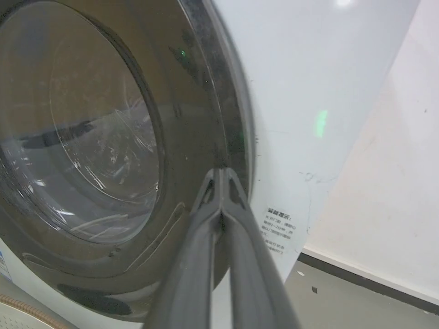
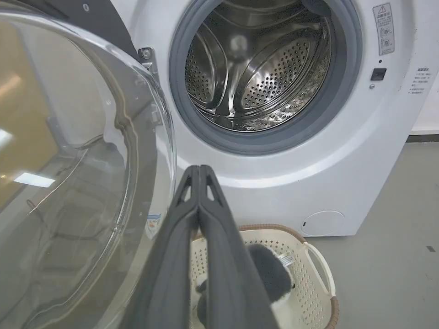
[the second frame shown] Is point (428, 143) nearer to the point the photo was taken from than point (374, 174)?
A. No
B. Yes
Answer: A. No
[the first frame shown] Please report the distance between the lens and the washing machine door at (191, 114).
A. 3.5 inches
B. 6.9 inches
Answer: B. 6.9 inches
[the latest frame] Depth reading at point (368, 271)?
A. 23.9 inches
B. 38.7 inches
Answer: A. 23.9 inches
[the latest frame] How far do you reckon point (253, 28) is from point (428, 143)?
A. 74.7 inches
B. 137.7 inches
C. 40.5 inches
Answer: C. 40.5 inches
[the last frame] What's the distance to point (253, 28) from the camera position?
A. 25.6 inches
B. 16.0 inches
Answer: A. 25.6 inches
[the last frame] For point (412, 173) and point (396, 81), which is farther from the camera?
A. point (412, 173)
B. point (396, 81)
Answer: A. point (412, 173)
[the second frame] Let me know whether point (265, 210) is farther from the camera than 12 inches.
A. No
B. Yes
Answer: B. Yes
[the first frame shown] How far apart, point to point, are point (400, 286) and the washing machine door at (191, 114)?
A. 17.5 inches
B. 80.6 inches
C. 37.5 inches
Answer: C. 37.5 inches
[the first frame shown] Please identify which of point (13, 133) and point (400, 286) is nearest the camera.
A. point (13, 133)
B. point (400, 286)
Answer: A. point (13, 133)
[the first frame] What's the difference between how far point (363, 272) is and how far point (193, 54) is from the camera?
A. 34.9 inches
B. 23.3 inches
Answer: B. 23.3 inches
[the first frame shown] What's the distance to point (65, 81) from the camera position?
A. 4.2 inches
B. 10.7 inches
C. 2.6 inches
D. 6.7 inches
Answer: B. 10.7 inches
